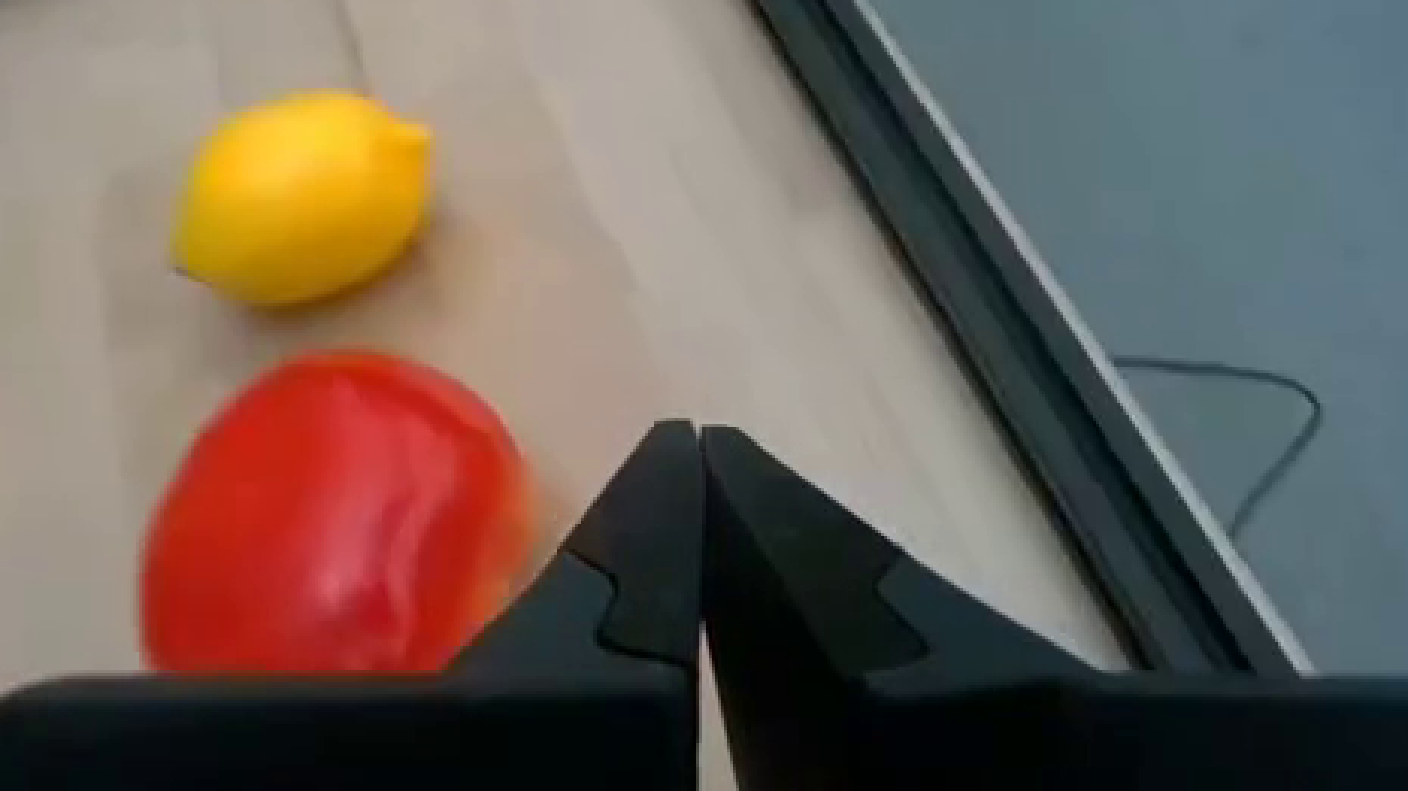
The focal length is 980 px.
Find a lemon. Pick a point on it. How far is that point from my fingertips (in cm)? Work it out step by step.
Where the fingertips would meet: pixel (711, 466), depth ≈ 10.9 cm
Lemon: pixel (298, 219), depth ≈ 23.8 cm
Forward = object depth − fingertip depth = 23.8 − 10.9 = 12.9 cm
Right of the fingertips ≈ -8.8 cm
Down from the fingertips ≈ -3.8 cm
Straight-line distance = √(forward² + right² + down²) = √(12.9² + (-8.8)² + (-3.8)²) = 16.1 cm
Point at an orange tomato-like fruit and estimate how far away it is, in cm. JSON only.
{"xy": [340, 537], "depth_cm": 17.8}
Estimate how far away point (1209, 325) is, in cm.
105.7
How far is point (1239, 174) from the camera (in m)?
1.13
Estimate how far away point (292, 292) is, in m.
0.25
